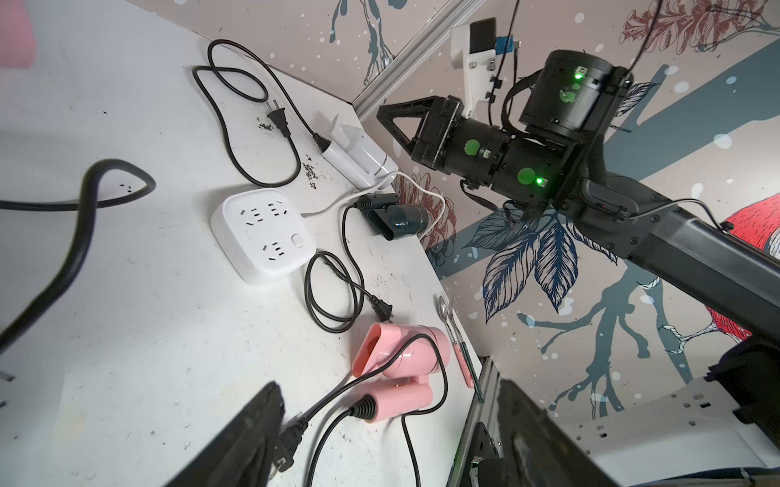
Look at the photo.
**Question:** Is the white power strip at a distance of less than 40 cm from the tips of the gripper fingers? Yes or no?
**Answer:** yes

